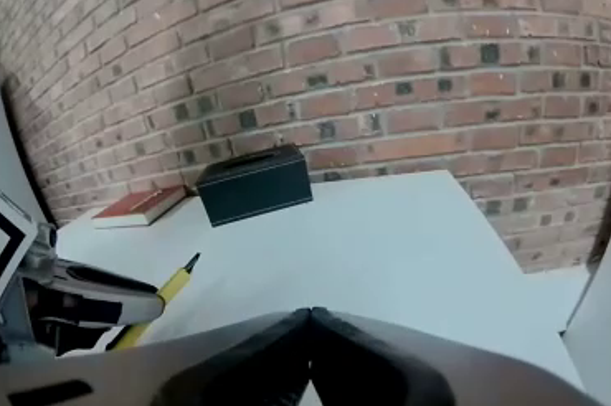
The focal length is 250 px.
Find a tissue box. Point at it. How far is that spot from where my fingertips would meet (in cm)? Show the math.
Where the fingertips would meet: at (300, 299), depth: about 10.7 cm
Tissue box: at (246, 185), depth: about 43.2 cm
Ahead = object depth - fingertip depth = 43.2 - 10.7 = 32.5 cm
Right of the fingertips: about -11.5 cm
Down from the fingertips: about -4.8 cm
Distance = sqrt(ahead^2 + right^2 + down^2) = sqrt(32.5^2 + (-11.5)^2 + (-4.8)^2) = 34.8 cm
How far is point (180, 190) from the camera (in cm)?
63.7
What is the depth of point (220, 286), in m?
0.300
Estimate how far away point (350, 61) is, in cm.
46.5
